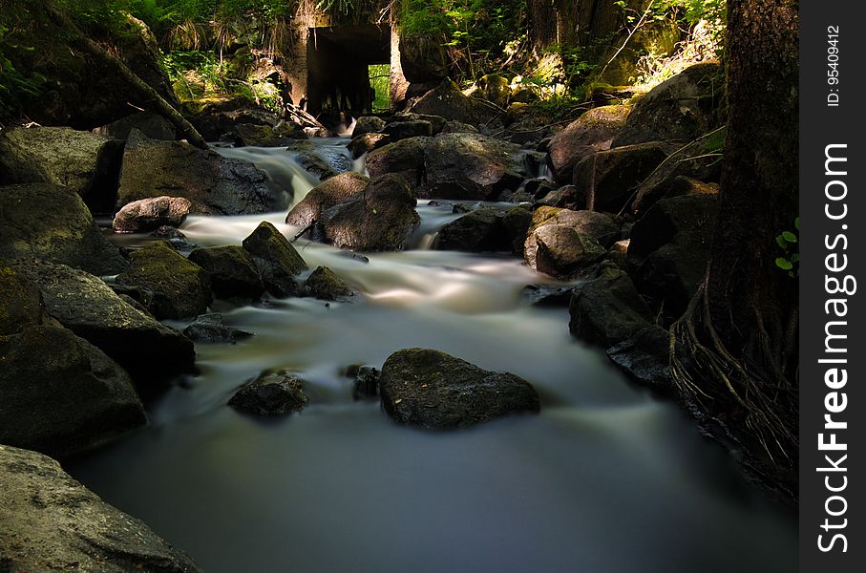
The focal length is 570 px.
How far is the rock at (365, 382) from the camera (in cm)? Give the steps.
Opposite edges: (365, 365), (365, 399)
Real span ≈ 20.7 cm
Span in the image = 399 - 365 = 34 px
Distance = focal length × real span / span in the image = 570 × 20.7 / 34 = 347.0 cm
